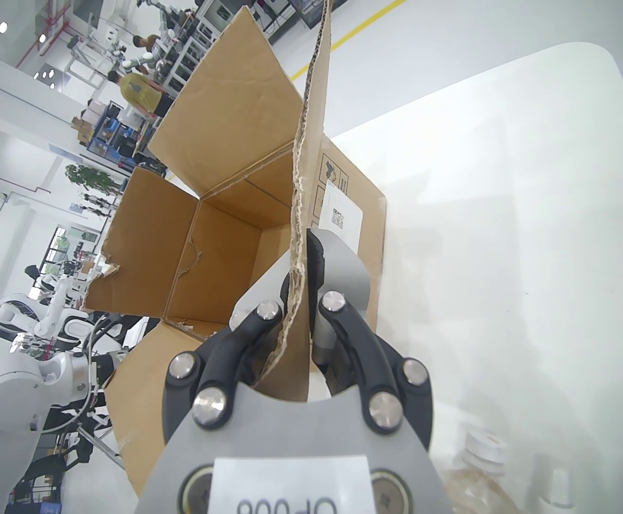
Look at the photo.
Which object lies further away from the lens, pixel [407, 117] or pixel [334, 97]?
Answer:
pixel [334, 97]
Tell me the distance between the camera and pixel [329, 275]. Use centimetres.
Answer:
approx. 10.1 centimeters
Which object has the greater depth, pixel [162, 275] or pixel [177, 61]?
Answer:
pixel [177, 61]
Which of pixel [397, 326] and pixel [68, 139] is the camera farther from?
Answer:
pixel [68, 139]
Pixel [162, 275] to pixel [177, 61], how far, in centimetres?
Answer:
approx. 492.6 centimeters
Between pixel [407, 117] and pixel [329, 275], how far is it, in centimetres?
Answer:
approx. 37.7 centimeters
If I drew a straight line from pixel [68, 139] to pixel [334, 97], how long would it be, in centimetres?
Answer:
approx. 563.1 centimeters
